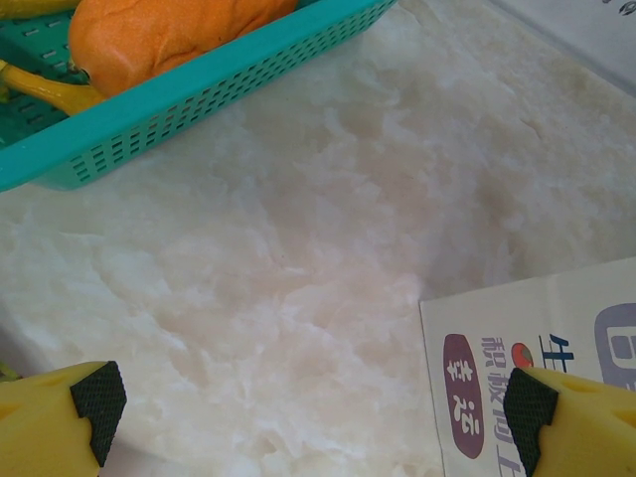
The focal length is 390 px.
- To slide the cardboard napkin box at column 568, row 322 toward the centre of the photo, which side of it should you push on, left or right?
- Right.
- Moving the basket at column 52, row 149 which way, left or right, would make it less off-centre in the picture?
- Right.
